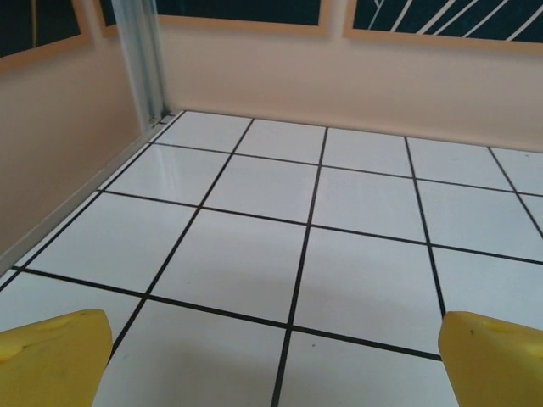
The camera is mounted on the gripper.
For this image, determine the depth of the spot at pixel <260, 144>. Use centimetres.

Looks like 40.1 centimetres.

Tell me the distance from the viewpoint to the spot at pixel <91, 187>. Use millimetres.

About 327 millimetres from the camera.

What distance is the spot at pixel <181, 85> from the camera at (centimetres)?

It's roughly 48.7 centimetres from the lens.

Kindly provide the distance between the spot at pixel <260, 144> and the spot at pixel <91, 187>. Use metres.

~0.188 metres

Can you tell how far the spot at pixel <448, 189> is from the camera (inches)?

Somewhere near 13.3 inches.

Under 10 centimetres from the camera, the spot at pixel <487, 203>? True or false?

false

